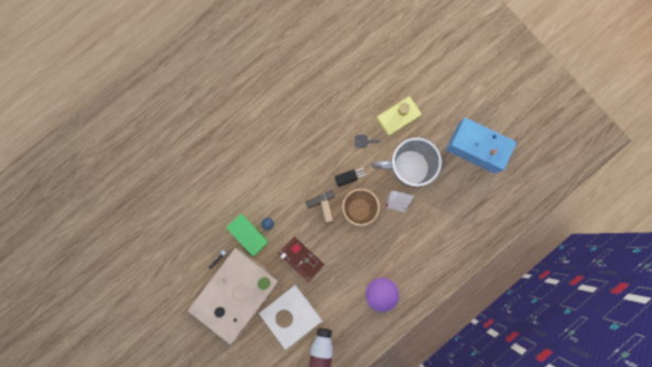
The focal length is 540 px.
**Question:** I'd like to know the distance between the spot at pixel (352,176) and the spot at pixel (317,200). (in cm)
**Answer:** 8.6

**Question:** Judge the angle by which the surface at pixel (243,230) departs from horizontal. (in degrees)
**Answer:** 0

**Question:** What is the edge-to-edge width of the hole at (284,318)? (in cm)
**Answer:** 3.7

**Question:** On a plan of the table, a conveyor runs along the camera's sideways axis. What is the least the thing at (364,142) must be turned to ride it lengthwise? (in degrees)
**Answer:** 2

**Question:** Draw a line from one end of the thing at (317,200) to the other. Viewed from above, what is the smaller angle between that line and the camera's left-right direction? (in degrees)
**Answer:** 23

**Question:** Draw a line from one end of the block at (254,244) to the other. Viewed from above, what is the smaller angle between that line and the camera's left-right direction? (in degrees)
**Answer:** 46

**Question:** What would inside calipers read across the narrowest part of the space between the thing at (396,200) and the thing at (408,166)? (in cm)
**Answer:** 2.0

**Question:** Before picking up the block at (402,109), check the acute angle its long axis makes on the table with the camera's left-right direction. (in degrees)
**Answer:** 32

